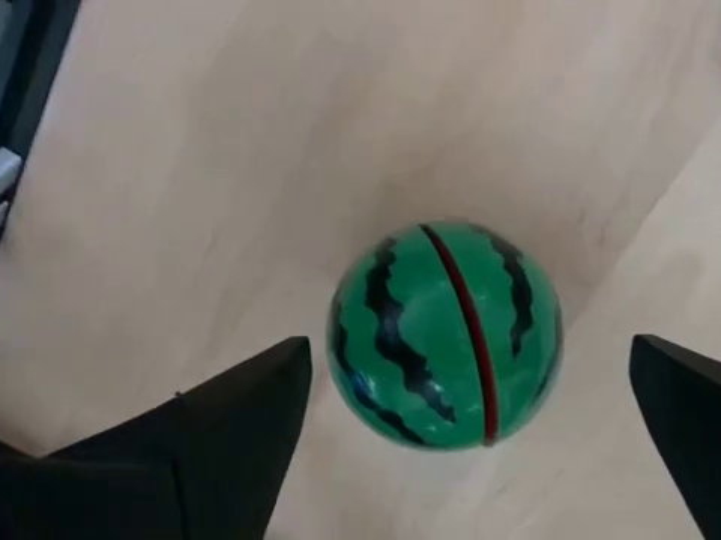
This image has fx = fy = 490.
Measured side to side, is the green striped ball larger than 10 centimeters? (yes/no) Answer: No
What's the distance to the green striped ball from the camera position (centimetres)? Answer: 10.0 centimeters
